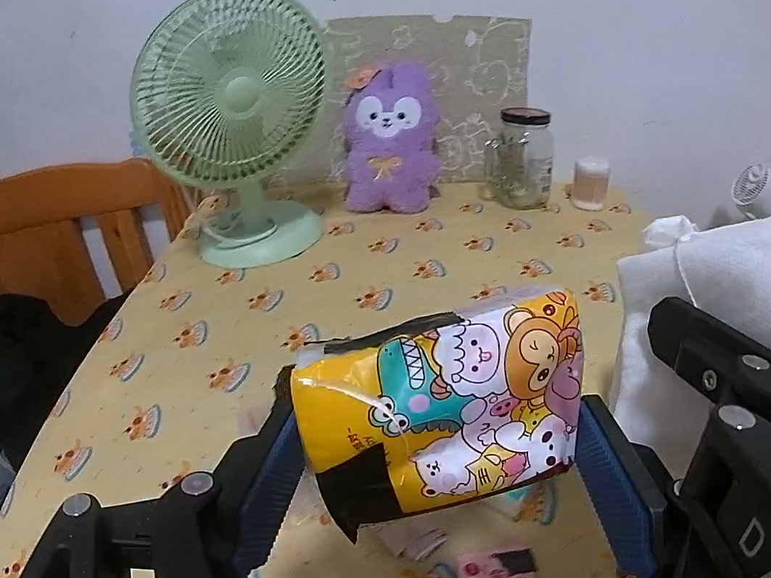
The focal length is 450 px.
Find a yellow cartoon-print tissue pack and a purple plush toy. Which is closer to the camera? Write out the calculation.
Yellow cartoon-print tissue pack: at (449, 408), depth ≈ 10.0 cm
Purple plush toy: at (392, 114), depth ≈ 59.6 cm
Compare the depths: 10.0 < 59.6
Closer to the camera: yellow cartoon-print tissue pack
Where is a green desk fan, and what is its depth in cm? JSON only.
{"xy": [227, 88], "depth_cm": 36.2}
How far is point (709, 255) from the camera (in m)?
0.109
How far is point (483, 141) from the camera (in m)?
0.715
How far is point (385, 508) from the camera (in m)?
0.102
